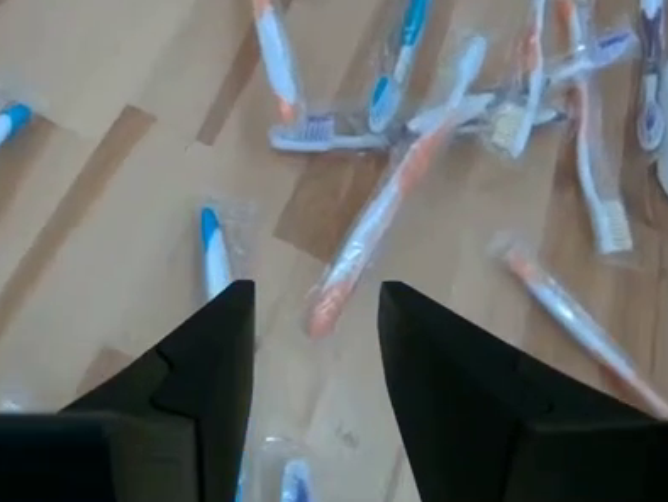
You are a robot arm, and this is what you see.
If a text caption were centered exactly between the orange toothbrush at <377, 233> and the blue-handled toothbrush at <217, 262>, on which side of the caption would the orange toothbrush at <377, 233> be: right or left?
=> right
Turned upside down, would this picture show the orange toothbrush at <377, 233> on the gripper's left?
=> yes
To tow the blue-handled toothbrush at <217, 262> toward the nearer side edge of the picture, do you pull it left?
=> yes
